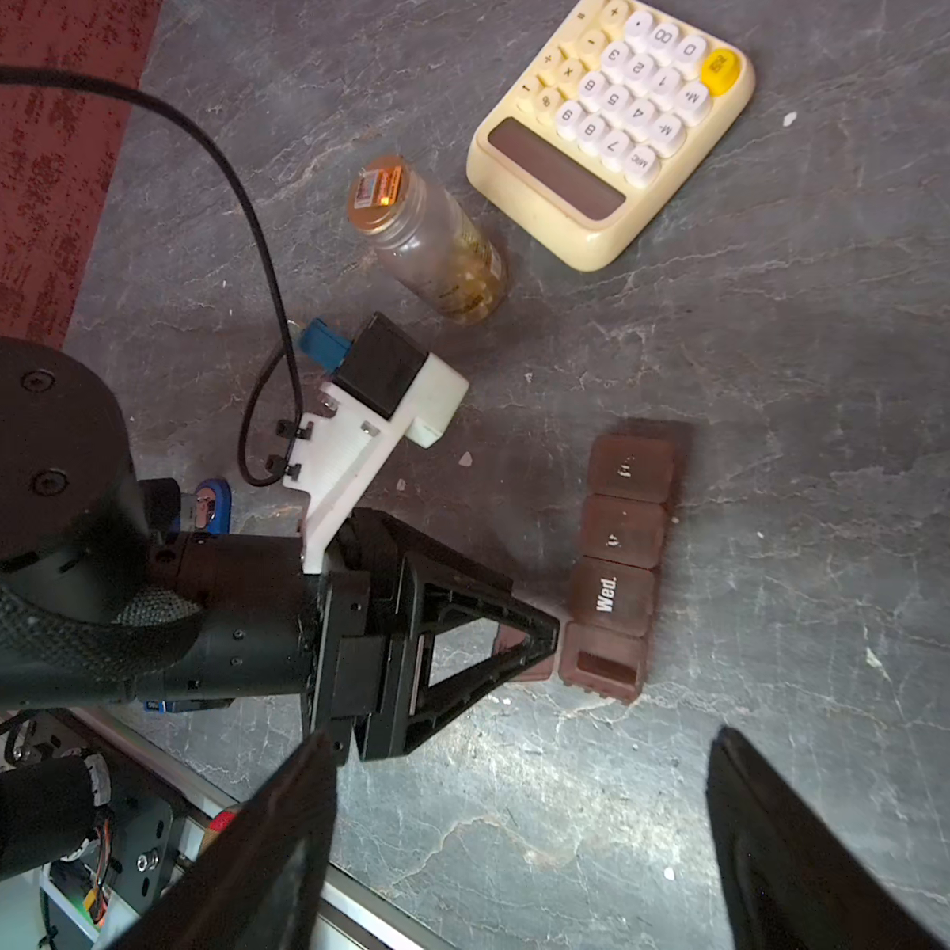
[request] How much should the hand move in the plane normal to the approach direction to point right at the bottle seen at <409, 219>? Tell me briefly.
[reply] Just 4.7 centimeters to the left and 6.9 centimeters up.
[request] to get to the calculator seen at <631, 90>, which way does the gripper go and how far on each axis
Reply in plain English.
[reply] 6.8 centimeters to the right, 12.6 centimeters up and 28.6 centimeters forward, gripper frame.
[request] Project the fingertip-to-bottle seen at <409, 219> vector onto the approach axis: how long is it? Tell me briefly.
[reply] Looks like 21.7 centimeters.
